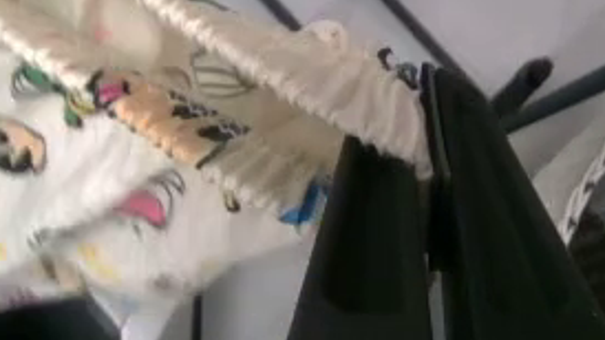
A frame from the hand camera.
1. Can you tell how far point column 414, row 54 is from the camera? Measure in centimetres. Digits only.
103.8
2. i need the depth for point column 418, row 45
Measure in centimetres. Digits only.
104.1
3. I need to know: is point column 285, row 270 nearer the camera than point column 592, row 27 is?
yes
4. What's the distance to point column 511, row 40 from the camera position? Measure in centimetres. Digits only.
107.9
